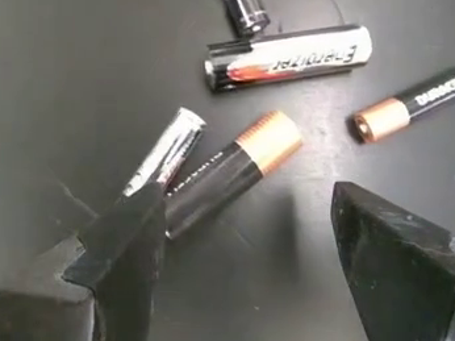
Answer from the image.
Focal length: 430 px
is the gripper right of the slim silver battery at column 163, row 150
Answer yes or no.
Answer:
yes
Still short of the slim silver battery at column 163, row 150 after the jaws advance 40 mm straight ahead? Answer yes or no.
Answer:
no
